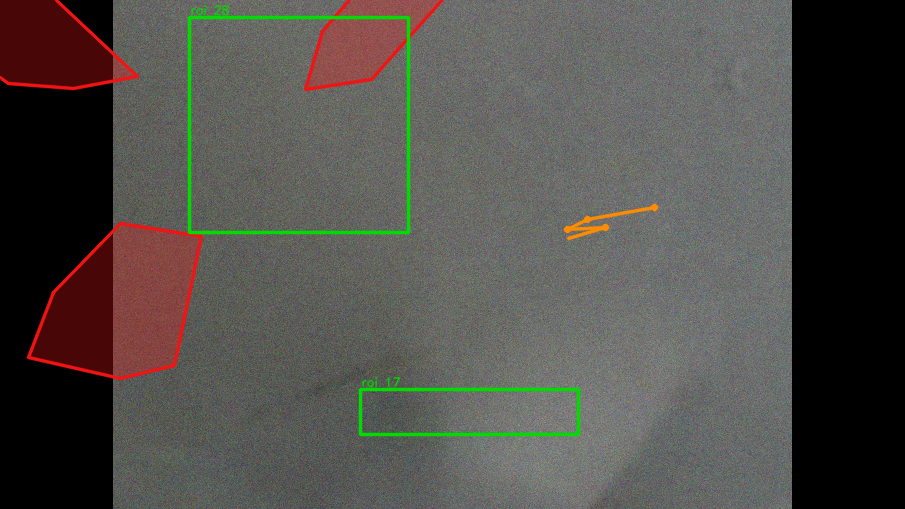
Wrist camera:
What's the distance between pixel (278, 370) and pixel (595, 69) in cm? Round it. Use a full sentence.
distance from pixel (278, 370) to pixel (595, 69) is roughly 5 cm
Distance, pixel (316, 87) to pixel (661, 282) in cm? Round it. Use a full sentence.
As the crow flies, pixel (316, 87) to pixel (661, 282) is 5 cm.
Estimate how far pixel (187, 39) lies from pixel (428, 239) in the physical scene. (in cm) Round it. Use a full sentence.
From pixel (428, 239) to pixel (187, 39) it is 4 cm.
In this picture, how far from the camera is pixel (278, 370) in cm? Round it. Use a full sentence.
The camera sees pixel (278, 370) at a depth of 14 cm.
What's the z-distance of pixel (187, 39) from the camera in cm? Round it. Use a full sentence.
Judging by eye, pixel (187, 39) is 12 cm from the camera.
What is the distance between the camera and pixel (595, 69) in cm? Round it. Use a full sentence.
In camera coordinates, pixel (595, 69) has a depth of 13 cm.
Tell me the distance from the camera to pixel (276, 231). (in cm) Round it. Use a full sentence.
Measured from the camera, pixel (276, 231) is 13 cm away.
